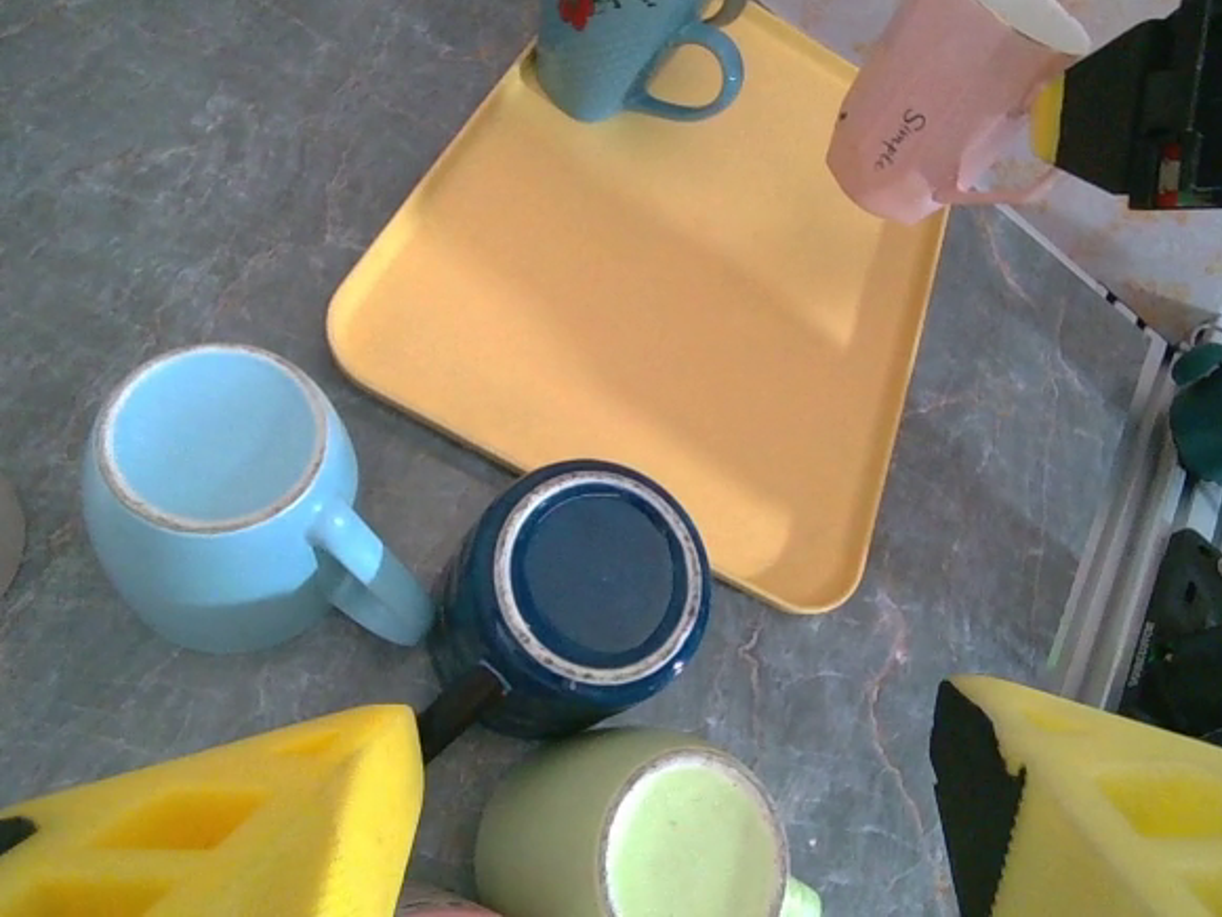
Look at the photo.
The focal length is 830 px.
If this image loads line by line from the top down, which of the light blue mug seen at [226, 528] or the pale pink ceramic mug seen at [974, 38] appears on screen first?
Answer:
the pale pink ceramic mug
To tow the light blue mug seen at [226, 528] over to the pale pink ceramic mug seen at [974, 38], which way should the robot drag it, right or left?
Answer:
right
If someone at the camera is told to take the rightmost of the two, which do they pick, the pale pink ceramic mug seen at [974, 38] or the light blue mug seen at [226, 528]?
Answer:
the pale pink ceramic mug
If the arm drove the camera straight at either of the light blue mug seen at [226, 528] or the pale pink ceramic mug seen at [974, 38] at the same speed, which would leave more time to stop before impact?
Answer:
the pale pink ceramic mug
